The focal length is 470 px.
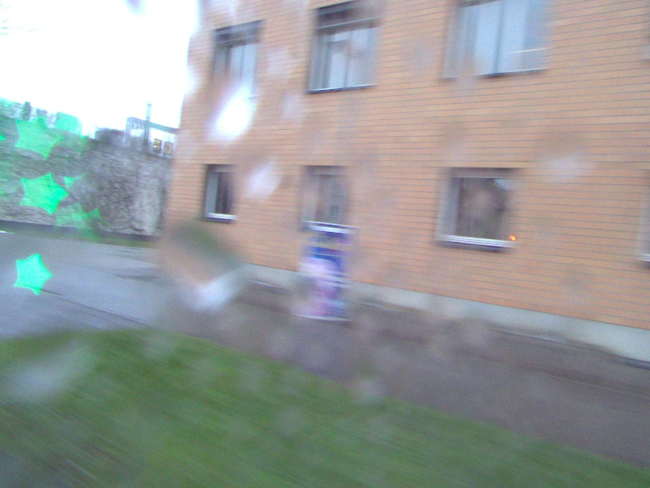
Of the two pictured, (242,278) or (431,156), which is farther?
(242,278)

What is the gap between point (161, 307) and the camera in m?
8.03

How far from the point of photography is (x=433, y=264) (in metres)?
9.53

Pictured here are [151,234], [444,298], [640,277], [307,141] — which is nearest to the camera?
[640,277]

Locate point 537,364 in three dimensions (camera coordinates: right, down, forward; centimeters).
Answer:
(295, 160, 626)

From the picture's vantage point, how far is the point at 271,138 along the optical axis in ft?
41.1

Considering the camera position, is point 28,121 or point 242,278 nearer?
point 242,278

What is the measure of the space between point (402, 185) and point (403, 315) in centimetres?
268

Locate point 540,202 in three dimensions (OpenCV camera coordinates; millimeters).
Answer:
(3945, -741, 8341)

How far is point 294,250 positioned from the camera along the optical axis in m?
11.8

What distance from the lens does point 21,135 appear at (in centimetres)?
2809

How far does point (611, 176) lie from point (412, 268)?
13.3 ft

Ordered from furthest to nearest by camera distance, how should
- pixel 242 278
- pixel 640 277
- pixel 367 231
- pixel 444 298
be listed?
pixel 242 278 → pixel 367 231 → pixel 444 298 → pixel 640 277

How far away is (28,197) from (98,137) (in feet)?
18.6

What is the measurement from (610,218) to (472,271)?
8.49 feet

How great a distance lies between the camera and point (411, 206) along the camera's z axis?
391 inches

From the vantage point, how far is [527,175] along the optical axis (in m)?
8.53

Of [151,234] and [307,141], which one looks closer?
[307,141]

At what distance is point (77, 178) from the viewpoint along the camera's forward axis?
30530mm

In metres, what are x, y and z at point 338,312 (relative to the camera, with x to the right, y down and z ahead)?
(0.25, 1.16, 8.30)

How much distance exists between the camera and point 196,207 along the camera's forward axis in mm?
14160

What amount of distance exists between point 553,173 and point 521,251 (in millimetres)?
1460

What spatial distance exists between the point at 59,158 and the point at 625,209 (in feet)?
100
